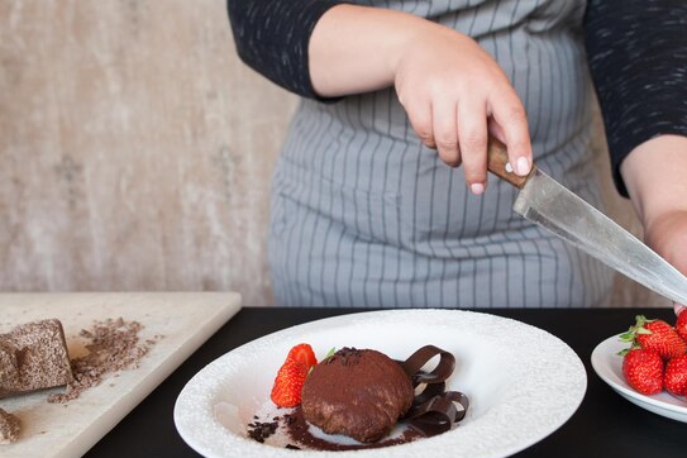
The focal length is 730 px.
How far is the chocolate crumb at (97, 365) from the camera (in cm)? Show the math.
Opposite edges: (48, 397), (159, 339)
Actual size ~ 14.4 cm
Apparent size = sqrt((159 - 48)**2 + (397 - 339)**2) = 125 px
Depth = focal length * actual size / apparent size = 730 * 14.4 / 125 = 84.1 cm
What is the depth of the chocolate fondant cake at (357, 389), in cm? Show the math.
Opposite edges: (300, 395), (414, 395)
Actual size ~ 9.9 cm
Apparent size = 414 - 300 = 114 px
Depth = focal length * actual size / apparent size = 730 * 9.9 / 114 = 63.4 cm
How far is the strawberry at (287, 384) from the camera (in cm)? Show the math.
Opposite edges: (295, 360), (282, 408)
Actual size ~ 4.9 cm
Apparent size = sqrt((295 - 282)**2 + (408 - 360)**2) = 50 px
Depth = focal length * actual size / apparent size = 730 * 4.9 / 50 = 71.5 cm
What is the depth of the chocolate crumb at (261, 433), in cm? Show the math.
Opposite edges: (247, 431), (276, 431)
Actual size ~ 2.6 cm
Apparent size = 276 - 247 = 29 px
Depth = focal length * actual size / apparent size = 730 * 2.6 / 29 = 65.4 cm
